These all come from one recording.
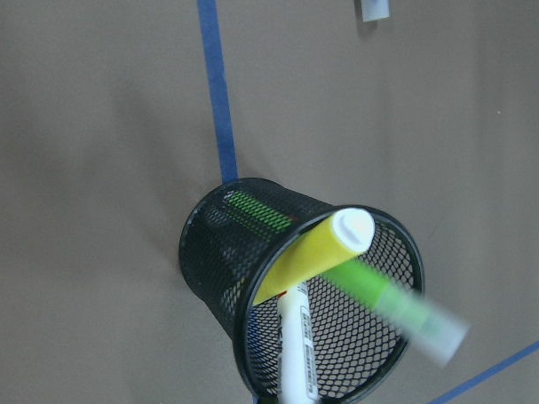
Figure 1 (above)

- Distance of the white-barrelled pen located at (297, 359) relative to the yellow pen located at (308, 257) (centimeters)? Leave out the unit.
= 4.5
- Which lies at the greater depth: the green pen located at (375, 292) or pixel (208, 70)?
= pixel (208, 70)
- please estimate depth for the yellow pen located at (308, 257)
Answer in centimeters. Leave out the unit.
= 16.0
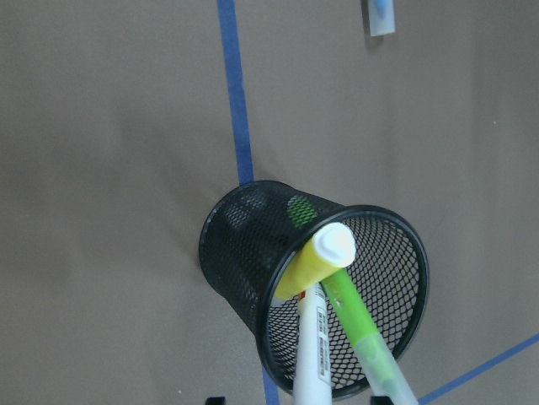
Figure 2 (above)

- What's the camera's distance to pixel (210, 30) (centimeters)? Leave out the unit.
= 21.2
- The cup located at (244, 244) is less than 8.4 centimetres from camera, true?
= no
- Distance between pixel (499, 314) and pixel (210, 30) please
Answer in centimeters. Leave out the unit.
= 37.3
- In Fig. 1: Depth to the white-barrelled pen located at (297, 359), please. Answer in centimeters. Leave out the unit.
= 17.0
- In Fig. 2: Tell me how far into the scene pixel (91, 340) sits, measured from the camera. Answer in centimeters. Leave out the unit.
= 21.9
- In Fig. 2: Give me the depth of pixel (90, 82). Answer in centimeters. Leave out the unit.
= 19.3
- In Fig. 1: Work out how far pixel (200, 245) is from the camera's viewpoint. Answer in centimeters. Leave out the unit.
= 20.8
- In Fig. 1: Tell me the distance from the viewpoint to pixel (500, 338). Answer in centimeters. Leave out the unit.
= 38.5
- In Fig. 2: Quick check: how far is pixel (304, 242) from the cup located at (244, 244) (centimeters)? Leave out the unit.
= 4.1
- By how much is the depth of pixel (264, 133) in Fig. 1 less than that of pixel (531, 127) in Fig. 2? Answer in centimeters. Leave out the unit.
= 11.0
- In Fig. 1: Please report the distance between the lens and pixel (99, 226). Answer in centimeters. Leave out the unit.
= 20.9
